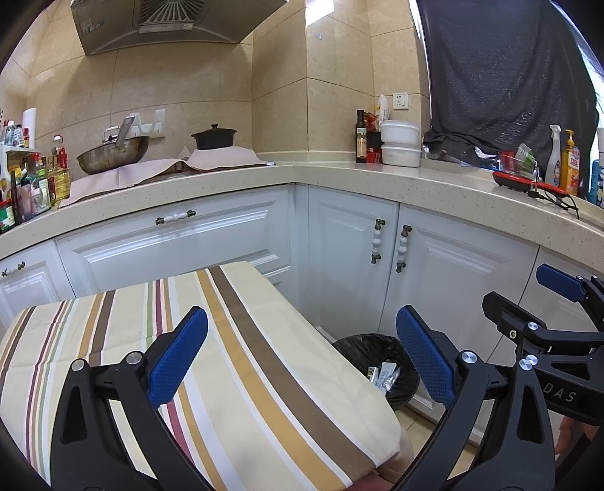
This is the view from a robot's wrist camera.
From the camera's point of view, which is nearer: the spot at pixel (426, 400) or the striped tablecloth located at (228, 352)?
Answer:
The striped tablecloth located at (228, 352), by the look of it.
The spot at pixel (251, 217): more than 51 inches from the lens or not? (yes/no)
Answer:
no
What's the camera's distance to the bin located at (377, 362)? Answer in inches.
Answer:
23.2 inches or so.
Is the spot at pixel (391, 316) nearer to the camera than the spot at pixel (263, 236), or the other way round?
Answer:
The closer one is the spot at pixel (391, 316).
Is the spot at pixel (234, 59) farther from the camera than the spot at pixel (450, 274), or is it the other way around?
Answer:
I'd go with the spot at pixel (234, 59).
